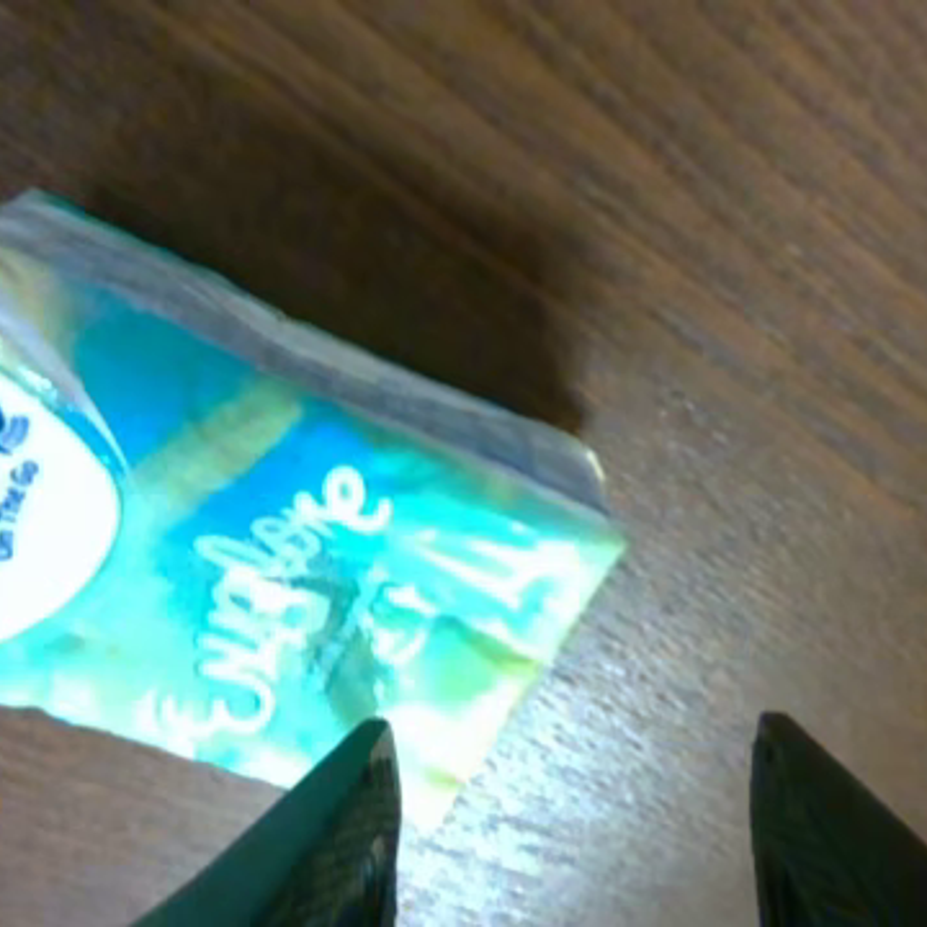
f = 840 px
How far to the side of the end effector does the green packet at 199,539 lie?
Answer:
3.9 centimeters to the left
